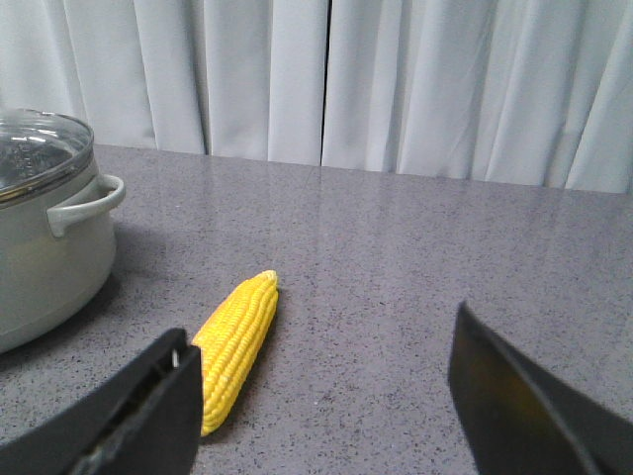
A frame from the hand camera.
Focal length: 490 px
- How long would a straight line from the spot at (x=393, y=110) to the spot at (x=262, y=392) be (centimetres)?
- Approx. 50.5cm
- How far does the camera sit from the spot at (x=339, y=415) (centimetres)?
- Approx. 36.3cm
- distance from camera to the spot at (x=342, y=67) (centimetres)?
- Approx. 72.5cm
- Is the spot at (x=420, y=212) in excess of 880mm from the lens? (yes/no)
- No
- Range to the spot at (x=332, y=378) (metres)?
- Approx. 0.395m
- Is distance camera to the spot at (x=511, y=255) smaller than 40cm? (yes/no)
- No
